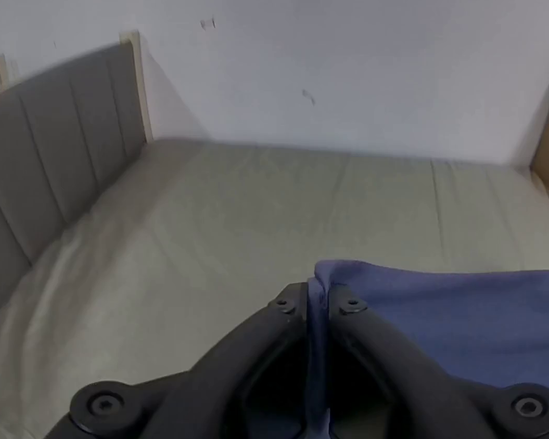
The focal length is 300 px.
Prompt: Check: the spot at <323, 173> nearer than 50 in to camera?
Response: Yes

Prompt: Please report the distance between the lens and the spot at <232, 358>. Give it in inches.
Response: Roughly 3 in.

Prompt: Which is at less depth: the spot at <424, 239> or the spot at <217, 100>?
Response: The spot at <424, 239> is nearer.

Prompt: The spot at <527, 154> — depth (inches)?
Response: 34 in.

